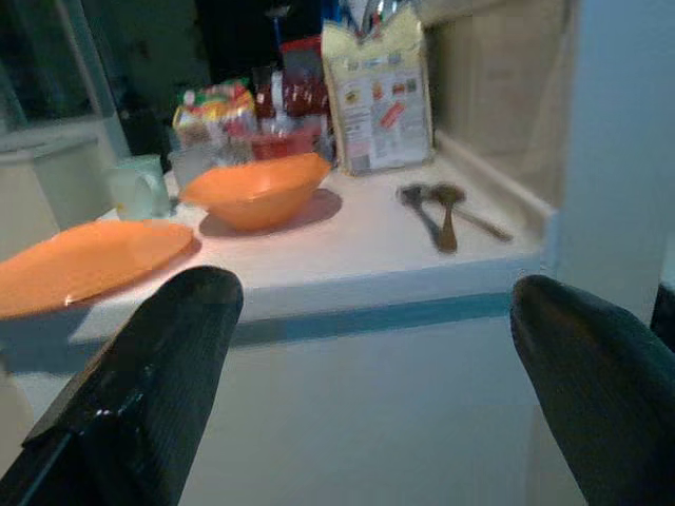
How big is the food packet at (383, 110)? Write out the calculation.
Physical span ≈ 20.8 cm
Edge pixels: (370, 33), (393, 166)
Span in pixels = √((393 - 370)² + (166 - 33)²) = 135 px
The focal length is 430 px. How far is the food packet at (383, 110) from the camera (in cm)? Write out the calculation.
Depth = focal length · physical span / span in pixels = 430 · 20.8 / 135 = 66.3 cm
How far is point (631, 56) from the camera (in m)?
0.300
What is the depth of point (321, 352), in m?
0.436
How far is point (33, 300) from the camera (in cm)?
42.0
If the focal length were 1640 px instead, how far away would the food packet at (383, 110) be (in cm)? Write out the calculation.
Depth = focal length · physical span / span in pixels = 1640 · 20.8 / 135 = 252.7 cm
